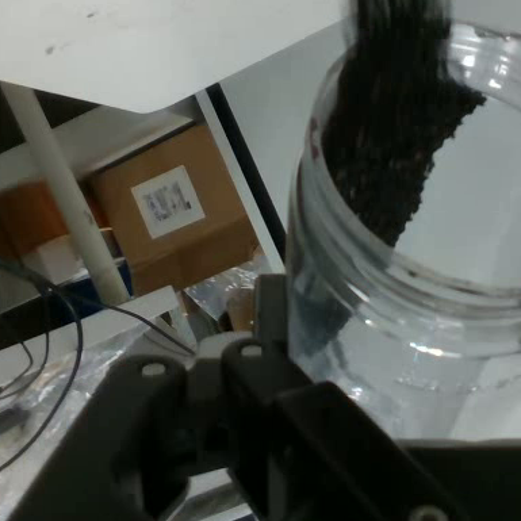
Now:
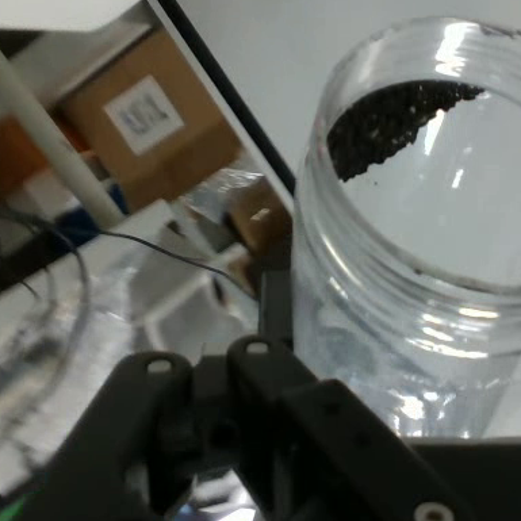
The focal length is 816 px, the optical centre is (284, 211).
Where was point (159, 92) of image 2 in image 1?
[187, 183]
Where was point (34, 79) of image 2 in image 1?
[72, 150]
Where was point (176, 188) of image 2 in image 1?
[186, 279]
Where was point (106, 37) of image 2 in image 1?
[150, 122]
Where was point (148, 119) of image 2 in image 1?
[171, 207]
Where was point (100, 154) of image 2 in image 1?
[118, 233]
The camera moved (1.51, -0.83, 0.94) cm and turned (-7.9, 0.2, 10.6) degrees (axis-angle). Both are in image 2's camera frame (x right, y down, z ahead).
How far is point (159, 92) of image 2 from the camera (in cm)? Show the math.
Same point in image 1: (187, 183)
Lens distortion: small
Without the rotation = (187, 183) rotated by (7.9, -0.2, -10.6) degrees = (169, 89)
Disparity in x = 169 − 159 = 10 px
Pixels from centre = 169 − 284 = -115 px
Depth = (focal length × move right − pixels from centre × move ahead) / disparity = (816 × 1.51 − (-115) × 0.94) / 10 = (1232.16 − (-108.1)) / 10 = 1340.26 / 10 = 134.0 cm
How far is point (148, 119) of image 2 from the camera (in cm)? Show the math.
Same point in image 1: (171, 207)
Lens distortion: small
Without the rotation = (171, 207) rotated by (7.9, -0.2, -10.6) degrees = (158, 116)
Disparity in x = 158 − 148 = 10 px
Pixels from centre = 158 − 284 = -126 px
Depth = (focal length × move right − pixels from centre × move ahead) / disparity = (816 × 1.51 − (-126) × 0.94) / 10 = (1232.16 − (-118.44)) / 10 = 1350.6 / 10 = 135.1 cm
